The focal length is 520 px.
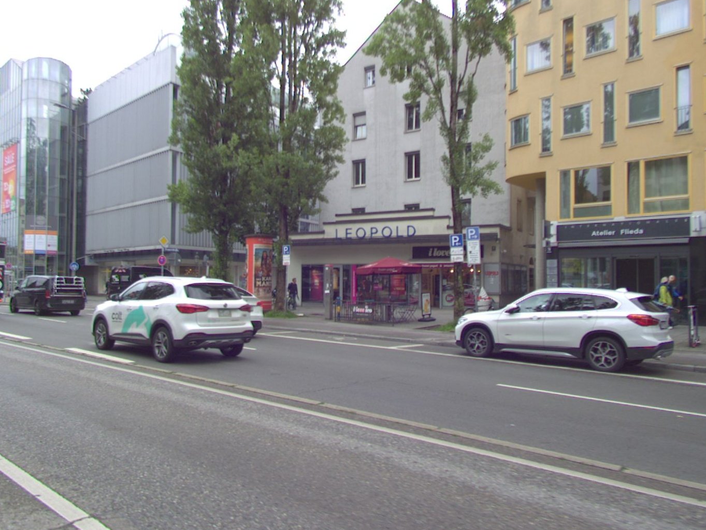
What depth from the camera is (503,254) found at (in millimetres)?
29588

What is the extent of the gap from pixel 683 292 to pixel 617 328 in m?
11.8

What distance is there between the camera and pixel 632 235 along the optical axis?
67.3 feet

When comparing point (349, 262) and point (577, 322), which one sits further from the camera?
point (349, 262)

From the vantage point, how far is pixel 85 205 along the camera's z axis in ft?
171

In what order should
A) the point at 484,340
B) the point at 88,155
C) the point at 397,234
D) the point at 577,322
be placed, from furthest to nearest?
the point at 88,155, the point at 397,234, the point at 484,340, the point at 577,322

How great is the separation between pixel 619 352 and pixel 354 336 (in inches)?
331

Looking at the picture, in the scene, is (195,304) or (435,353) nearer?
(195,304)

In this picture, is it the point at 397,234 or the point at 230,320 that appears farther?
the point at 397,234

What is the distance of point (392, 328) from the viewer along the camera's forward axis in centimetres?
1892

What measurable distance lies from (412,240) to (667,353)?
65.8 ft

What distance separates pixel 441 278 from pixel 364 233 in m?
6.33

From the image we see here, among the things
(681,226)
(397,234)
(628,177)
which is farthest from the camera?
(397,234)

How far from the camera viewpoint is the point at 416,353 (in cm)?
1268

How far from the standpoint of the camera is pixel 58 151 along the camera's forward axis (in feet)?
164

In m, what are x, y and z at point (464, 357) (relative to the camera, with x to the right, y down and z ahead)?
(2.55, 2.06, 12.13)

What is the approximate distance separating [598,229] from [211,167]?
18020mm

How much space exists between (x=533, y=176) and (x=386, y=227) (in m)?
9.20

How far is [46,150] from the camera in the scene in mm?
49380

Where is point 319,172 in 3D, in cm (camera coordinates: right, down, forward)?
(-152, -400, 2292)

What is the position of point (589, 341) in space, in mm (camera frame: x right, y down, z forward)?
(4700, 1483, 10692)

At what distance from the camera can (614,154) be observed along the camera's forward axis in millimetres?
21009

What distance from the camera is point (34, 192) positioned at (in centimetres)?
4869
